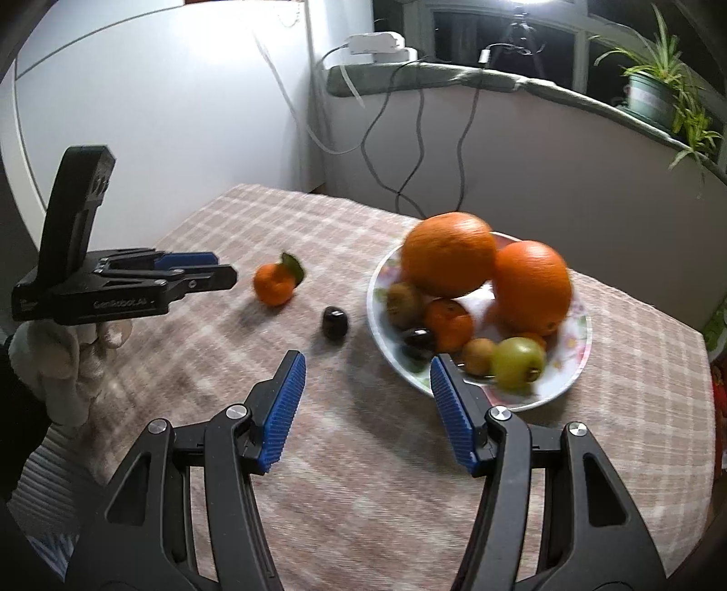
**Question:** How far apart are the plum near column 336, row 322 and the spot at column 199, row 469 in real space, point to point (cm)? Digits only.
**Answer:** 15.0

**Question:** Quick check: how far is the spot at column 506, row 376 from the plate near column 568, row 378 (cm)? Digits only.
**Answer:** 4.8

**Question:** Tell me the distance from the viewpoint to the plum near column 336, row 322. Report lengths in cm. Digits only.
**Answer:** 20.4

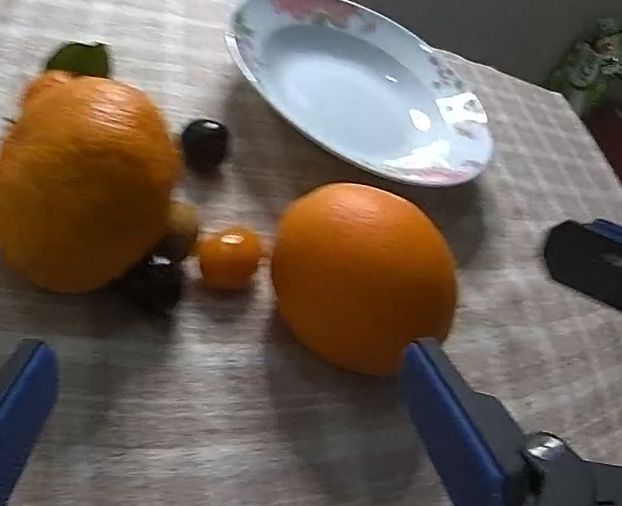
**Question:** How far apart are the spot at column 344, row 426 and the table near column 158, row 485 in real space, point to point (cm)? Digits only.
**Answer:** 7.4

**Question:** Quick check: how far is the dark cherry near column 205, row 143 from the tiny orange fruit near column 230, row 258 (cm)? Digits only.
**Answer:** 6.3

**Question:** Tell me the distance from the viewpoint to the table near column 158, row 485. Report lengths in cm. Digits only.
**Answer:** 14.7

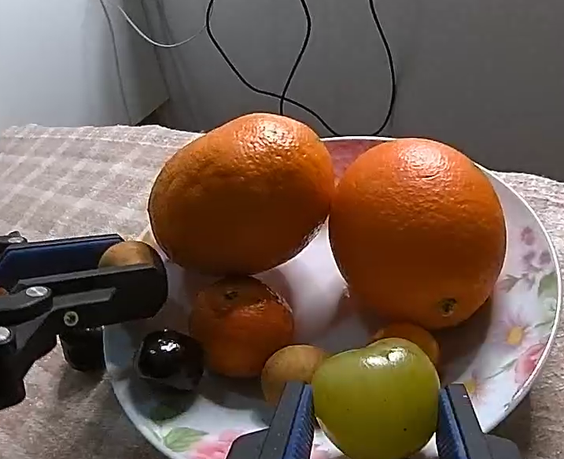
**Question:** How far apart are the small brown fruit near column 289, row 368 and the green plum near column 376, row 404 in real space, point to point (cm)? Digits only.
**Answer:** 5.3

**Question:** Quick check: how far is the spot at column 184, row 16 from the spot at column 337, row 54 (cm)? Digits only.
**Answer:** 23.9

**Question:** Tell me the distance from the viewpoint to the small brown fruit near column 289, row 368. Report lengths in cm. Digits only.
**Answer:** 15.4

